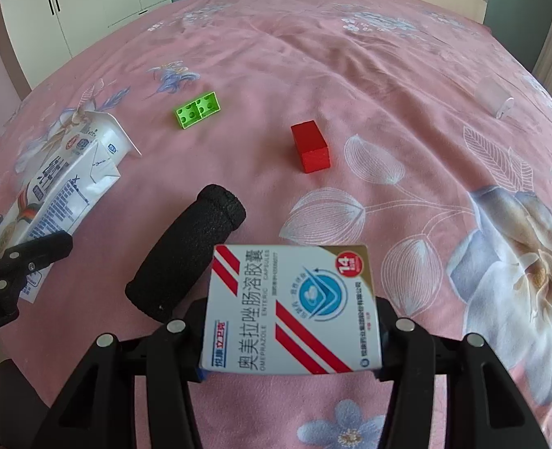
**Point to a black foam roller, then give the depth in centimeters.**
[188, 258], 12.8 cm

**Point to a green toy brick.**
[197, 109]

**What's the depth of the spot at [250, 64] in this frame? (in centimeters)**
around 29.5 cm

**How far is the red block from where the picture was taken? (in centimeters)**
around 17.3 cm

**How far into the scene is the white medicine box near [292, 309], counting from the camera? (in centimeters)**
around 7.2 cm

